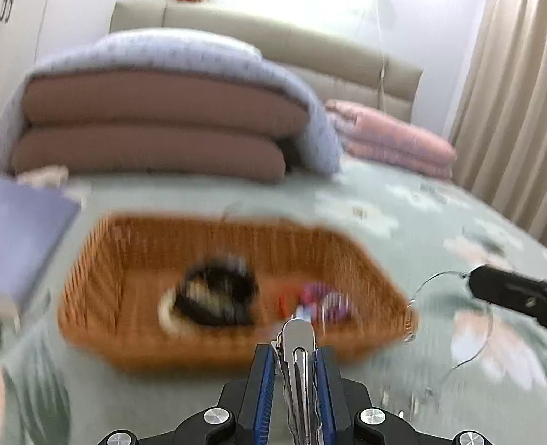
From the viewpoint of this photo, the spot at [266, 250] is 37.0 cm away.
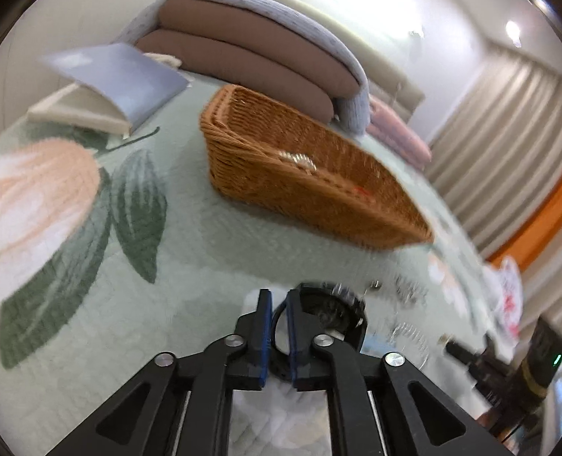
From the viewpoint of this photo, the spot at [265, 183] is 17.1 cm away.
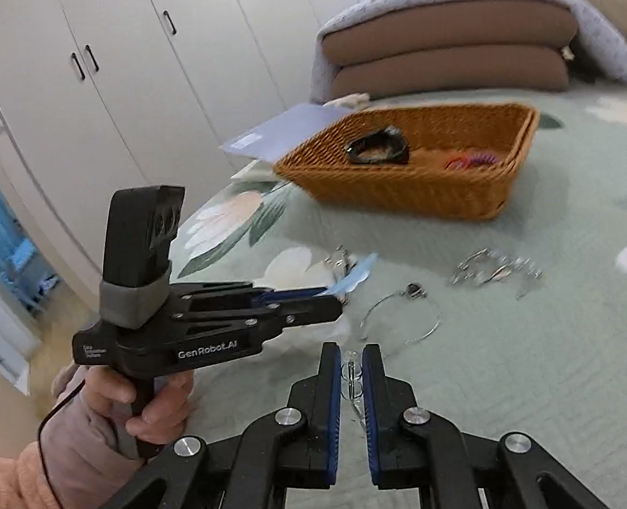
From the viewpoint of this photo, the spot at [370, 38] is 66.8 cm away.
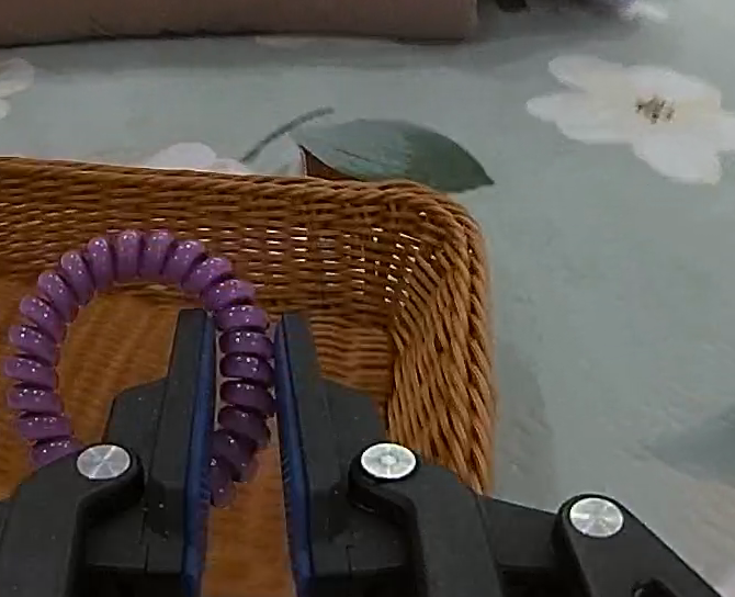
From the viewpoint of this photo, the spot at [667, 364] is 30.4 cm away.
